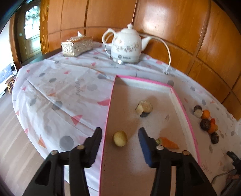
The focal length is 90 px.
Please compute the straight-line distance between the dark rind seen at x=144, y=108 and the gold tissue box seen at x=77, y=46. Roughly is fine. Reply in plain English.
About 462mm.

Compute the depth of the white kettle seen at x=126, y=45 in camera coordinates. Roughly is fine. Reply in plain English.
Roughly 334mm.

Is the distance from the camera to the dark rind seen at x=144, y=108 smaller than the distance from the camera to the pale yellow round fruit seen at x=120, y=138? Reply YES or NO.
NO

Is the separation between point x=152, y=151 and the camera under 30mm? Reply YES or NO.
NO

If I'm looking through this camera, how far away is the gold tissue box seen at x=77, y=46? Roughly is fine. Reply in plain English.
About 378mm.

depth of point x=143, y=122
Roughly is fine. Reply in plain English.
It's about 192mm away.

What's the camera's distance to point x=168, y=61? Roughly is fine. Reply in plain English.
Around 429mm.

